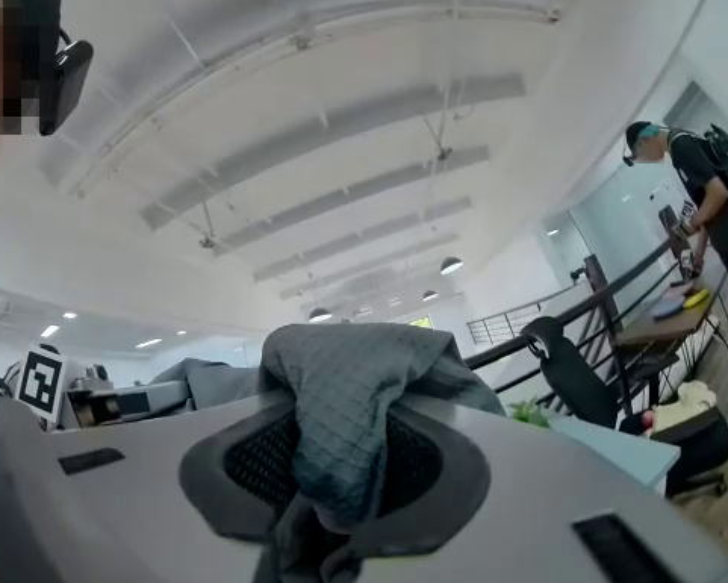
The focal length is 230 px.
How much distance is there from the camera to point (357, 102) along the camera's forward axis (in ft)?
6.815

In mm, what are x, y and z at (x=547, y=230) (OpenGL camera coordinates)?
(3379, 1034, -3567)

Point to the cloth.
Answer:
[347, 435]

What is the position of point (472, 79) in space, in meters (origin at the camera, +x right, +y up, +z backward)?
(1.436, 2.573, -2.056)

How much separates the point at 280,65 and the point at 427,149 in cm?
250.8

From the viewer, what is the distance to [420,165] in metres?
3.540

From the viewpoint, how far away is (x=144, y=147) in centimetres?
145.0

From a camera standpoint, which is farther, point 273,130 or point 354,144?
point 354,144

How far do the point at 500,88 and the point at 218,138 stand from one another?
3599mm

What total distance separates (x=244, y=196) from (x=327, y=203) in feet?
4.461

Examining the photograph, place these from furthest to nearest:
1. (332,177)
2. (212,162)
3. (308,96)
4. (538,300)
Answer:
(538,300) → (332,177) → (212,162) → (308,96)

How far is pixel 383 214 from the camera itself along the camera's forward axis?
4.599 meters

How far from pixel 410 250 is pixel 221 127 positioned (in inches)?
204.63

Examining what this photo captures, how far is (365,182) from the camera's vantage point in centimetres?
357.0

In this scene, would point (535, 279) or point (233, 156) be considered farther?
point (535, 279)

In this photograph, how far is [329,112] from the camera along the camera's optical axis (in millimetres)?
2106

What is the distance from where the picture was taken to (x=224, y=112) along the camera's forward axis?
1613 millimetres

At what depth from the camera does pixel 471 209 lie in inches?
196.92
